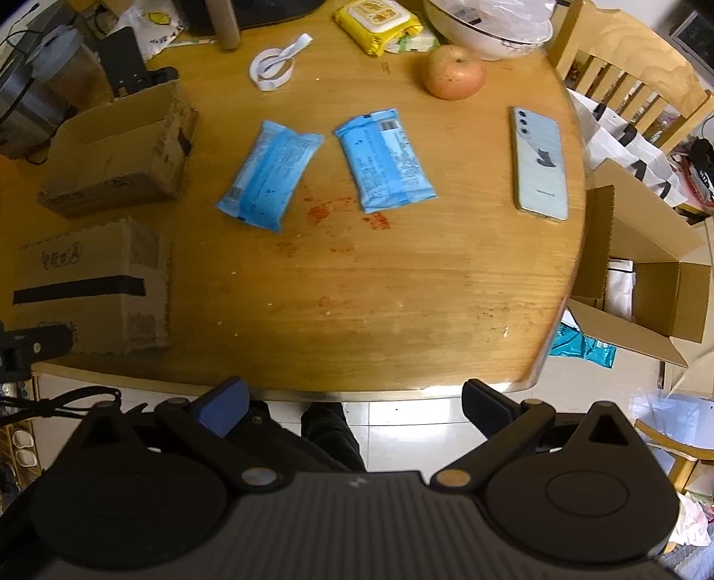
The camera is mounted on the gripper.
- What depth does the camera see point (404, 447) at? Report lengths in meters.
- Point (404, 447) sits about 0.973 meters away.
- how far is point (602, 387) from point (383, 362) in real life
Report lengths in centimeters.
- They're about 114.8 centimeters apart.
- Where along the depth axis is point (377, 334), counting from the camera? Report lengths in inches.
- Maybe 12.5 inches.
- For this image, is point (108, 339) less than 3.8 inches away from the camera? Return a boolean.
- False
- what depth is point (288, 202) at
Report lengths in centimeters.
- I'd estimate 32.3 centimeters.
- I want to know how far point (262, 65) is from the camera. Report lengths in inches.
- It's about 13.2 inches away.
